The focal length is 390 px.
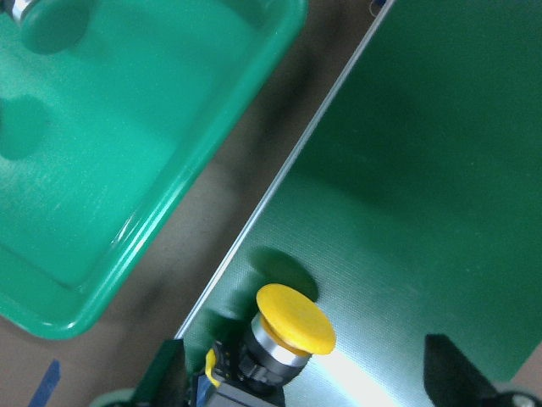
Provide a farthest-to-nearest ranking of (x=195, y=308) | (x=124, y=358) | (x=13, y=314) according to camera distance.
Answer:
(x=124, y=358) → (x=13, y=314) → (x=195, y=308)

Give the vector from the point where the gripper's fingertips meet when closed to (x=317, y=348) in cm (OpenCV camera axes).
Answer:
(0.7, 0.3, 0.6)

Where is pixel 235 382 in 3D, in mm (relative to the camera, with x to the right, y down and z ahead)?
(-16, 77, 170)

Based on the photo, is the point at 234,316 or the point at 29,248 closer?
the point at 234,316

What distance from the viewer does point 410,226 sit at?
7.05 inches

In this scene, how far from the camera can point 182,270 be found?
250 mm

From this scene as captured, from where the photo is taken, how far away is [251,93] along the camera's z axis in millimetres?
207

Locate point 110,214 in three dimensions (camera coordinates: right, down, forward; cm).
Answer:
(-9.9, 0.6, 24.0)

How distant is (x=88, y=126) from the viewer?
0.755 feet

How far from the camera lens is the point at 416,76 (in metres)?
0.167

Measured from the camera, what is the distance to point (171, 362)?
0.129 m

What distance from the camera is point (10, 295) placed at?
0.742ft

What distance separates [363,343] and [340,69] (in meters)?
0.151

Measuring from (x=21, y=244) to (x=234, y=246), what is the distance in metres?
0.151

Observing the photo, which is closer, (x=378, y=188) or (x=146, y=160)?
(x=378, y=188)

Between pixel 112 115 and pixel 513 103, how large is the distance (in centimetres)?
20.7

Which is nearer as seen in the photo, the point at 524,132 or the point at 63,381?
the point at 524,132

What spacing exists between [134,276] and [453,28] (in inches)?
8.64

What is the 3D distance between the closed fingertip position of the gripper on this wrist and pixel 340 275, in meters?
0.038

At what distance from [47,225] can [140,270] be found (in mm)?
61

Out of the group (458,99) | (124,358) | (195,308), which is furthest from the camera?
(124,358)

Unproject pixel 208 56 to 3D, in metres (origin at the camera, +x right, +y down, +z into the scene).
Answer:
(-0.037, -0.084, 0.225)

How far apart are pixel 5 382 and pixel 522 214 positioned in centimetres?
32.4

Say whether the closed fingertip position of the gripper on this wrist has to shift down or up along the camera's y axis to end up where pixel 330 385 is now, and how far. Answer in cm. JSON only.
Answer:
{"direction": "down", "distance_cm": 3.1}

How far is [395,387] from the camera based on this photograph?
0.633 ft

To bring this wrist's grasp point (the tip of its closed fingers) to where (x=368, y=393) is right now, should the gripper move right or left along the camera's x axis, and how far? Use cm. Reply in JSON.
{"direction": "right", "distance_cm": 3.5}

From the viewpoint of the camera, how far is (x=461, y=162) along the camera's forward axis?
17.4cm
